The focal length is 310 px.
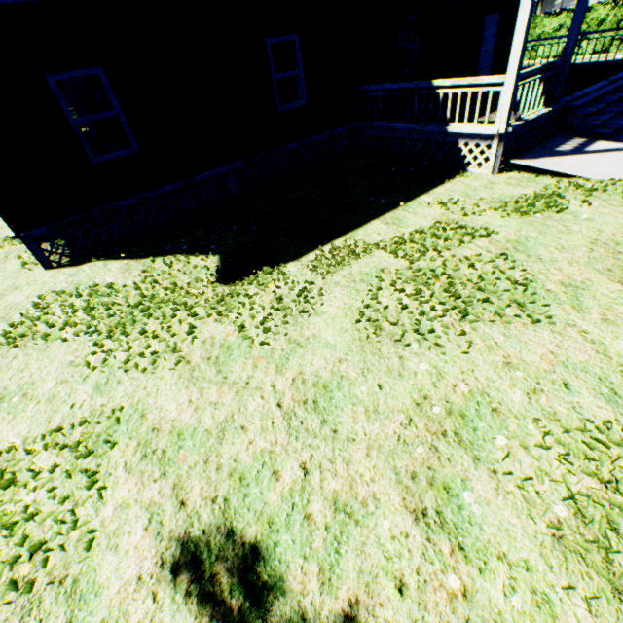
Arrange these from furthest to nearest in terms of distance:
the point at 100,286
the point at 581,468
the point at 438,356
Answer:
the point at 100,286 > the point at 438,356 > the point at 581,468

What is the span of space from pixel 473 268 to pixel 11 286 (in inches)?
373

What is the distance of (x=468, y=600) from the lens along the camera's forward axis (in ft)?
6.93

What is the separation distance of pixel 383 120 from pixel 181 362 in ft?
34.6

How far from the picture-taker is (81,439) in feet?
11.3

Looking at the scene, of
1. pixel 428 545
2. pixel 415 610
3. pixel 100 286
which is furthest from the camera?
pixel 100 286

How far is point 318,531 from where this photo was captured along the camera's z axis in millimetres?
2506

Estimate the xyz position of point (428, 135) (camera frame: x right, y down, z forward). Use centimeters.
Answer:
(334, -501, 888)

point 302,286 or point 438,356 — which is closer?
point 438,356

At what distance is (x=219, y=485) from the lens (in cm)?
285

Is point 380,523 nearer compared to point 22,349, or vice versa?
point 380,523

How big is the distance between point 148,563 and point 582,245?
257 inches

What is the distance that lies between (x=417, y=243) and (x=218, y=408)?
13.9 ft

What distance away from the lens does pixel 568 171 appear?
6.97 m

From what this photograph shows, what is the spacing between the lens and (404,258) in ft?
16.8

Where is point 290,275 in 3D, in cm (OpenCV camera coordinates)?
(-38, -64, 559)

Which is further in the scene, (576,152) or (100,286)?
(576,152)

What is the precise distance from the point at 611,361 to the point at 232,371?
414 centimetres

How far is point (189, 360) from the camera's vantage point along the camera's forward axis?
4.14 metres

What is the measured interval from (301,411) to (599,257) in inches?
185

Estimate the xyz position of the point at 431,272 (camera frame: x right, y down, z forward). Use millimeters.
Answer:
(1832, -601, 4746)

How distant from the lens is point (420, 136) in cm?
911

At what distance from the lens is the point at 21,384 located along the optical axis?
4266 mm
